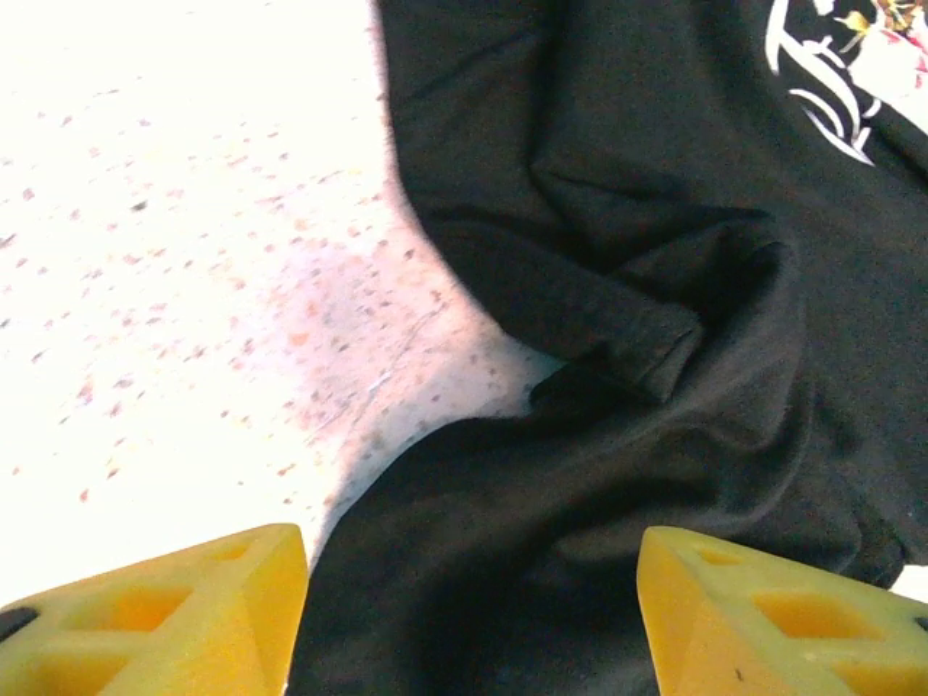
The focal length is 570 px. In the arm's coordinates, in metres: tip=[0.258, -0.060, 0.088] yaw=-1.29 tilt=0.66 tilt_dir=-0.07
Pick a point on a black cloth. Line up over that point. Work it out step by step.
Black cloth: at (627, 187)
Going straight down, the gripper lands at: (408, 500)
Error right in the picture ≈ 0.071 m
Error up in the picture ≈ 0.100 m
Picture right, in the arm's axes = (cos(yaw), sin(yaw)) = (cos(-1.29), sin(-1.29)) = (0.277, -0.961)
Picture up, in the arm's axes = (-sin(yaw), cos(yaw)) = (0.961, 0.277)
Move = error right * picture right + error up * picture up = 0.071 * (0.277, -0.961) + 0.100 * (0.961, 0.277) = (0.116, -0.041) m
Goal = tip + move = (0.258, -0.060) + (0.116, -0.041) = (0.374, -0.101) m
Length of the move = sqrt(0.116^2 + (-0.041)^2) = 0.123 m
Lined up to begin with (within 0.02 m)? 0.123 >= 0.02, so no
